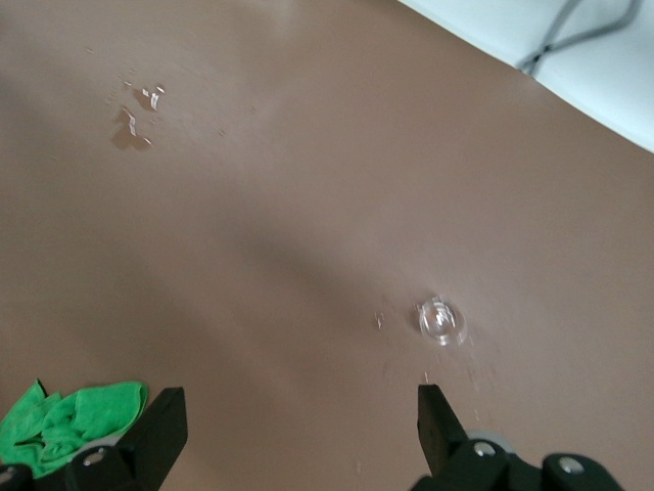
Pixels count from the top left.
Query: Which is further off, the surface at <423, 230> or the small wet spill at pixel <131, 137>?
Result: small wet spill at pixel <131, 137>
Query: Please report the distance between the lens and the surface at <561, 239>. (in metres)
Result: 0.475
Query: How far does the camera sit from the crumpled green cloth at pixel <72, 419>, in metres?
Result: 0.541
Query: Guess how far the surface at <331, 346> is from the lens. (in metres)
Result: 0.516
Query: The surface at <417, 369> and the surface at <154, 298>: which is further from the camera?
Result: surface at <154, 298>
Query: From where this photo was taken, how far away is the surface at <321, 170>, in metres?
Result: 0.544
